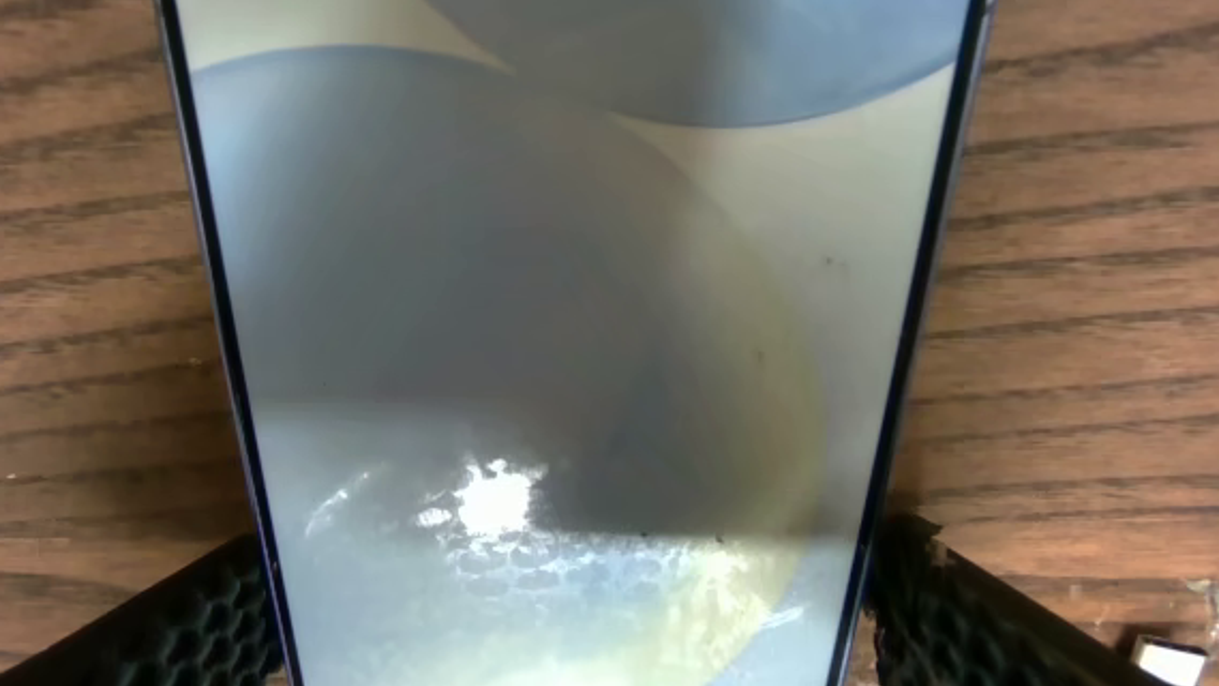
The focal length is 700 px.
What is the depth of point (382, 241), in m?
0.07
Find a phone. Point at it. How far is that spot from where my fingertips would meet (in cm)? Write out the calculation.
Where the fingertips would meet: at (547, 573), depth ≈ 9.5 cm
Phone: at (575, 155), depth ≈ 6.7 cm
Ahead = object depth - fingertip depth = 6.7 - 9.5 = -2.8 cm
Right of the fingertips ≈ 0.3 cm
Down from the fingertips ≈ -5.0 cm
Distance = sqrt(ahead^2 + right^2 + down^2) = sqrt((-2.8)^2 + 0.3^2 + (-5.0)^2) = 5.7 cm
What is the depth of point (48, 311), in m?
0.08
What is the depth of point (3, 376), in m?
0.09
